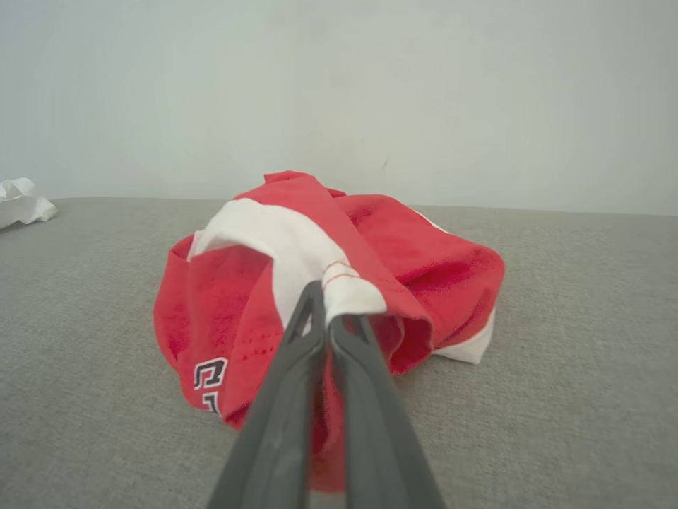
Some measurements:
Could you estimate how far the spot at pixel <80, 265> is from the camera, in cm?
31.3 centimetres or so.
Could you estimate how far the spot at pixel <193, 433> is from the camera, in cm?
16.6 centimetres or so.
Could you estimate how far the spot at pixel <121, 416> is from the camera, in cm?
17.8 centimetres or so.
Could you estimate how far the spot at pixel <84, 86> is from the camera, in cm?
60.5 centimetres or so.
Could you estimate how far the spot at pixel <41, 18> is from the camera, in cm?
56.7 centimetres or so.
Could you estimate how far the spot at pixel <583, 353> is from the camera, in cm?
18.4 centimetres or so.
